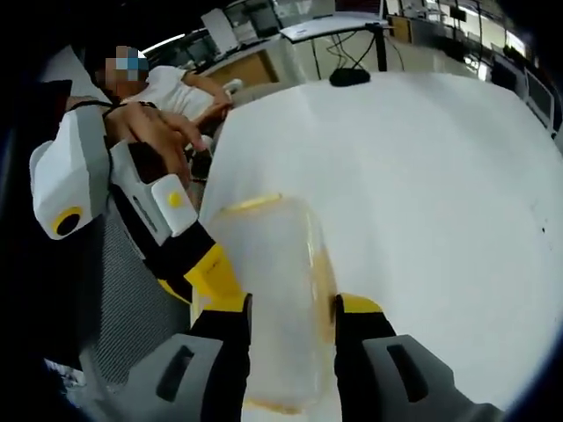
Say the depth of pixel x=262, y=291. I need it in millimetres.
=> The camera is 196 millimetres from pixel x=262, y=291.
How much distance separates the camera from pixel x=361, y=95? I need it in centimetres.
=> Pixel x=361, y=95 sits about 30.4 centimetres away.
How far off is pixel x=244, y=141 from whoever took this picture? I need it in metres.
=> About 0.340 metres from the camera.
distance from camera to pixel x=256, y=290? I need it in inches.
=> Maybe 7.8 inches.
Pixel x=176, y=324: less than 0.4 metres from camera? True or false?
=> true
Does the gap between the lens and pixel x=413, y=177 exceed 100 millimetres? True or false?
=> true
